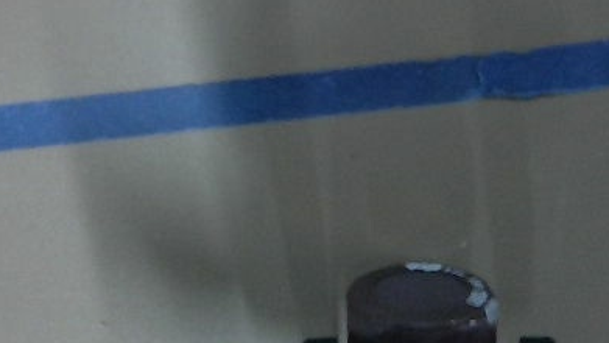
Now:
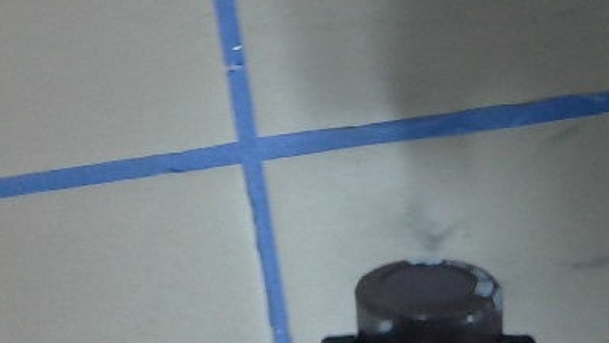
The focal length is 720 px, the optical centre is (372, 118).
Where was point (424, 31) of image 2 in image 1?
out of view
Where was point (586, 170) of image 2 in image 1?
out of view
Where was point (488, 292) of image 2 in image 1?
moved
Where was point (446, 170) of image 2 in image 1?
out of view
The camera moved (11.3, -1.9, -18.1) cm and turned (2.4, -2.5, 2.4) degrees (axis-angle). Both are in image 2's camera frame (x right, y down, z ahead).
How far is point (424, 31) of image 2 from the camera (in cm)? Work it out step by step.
Same point in image 1: out of view, so can't triangulate
Depth ≈ 32.1 cm
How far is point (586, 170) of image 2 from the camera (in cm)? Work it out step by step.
Same point in image 1: out of view, so can't triangulate
Depth ≈ 32.7 cm
